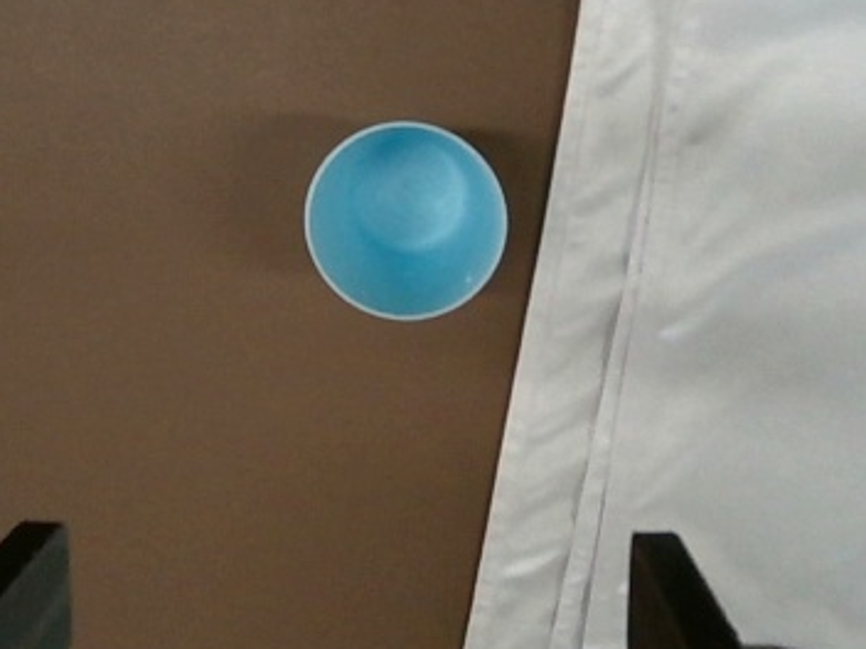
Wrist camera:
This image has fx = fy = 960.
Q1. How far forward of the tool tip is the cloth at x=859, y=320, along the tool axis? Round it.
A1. ~11 inches

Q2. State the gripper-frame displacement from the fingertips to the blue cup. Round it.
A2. Right by 0 inches; up by 2 inches; forward by 11 inches

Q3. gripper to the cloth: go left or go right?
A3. Right

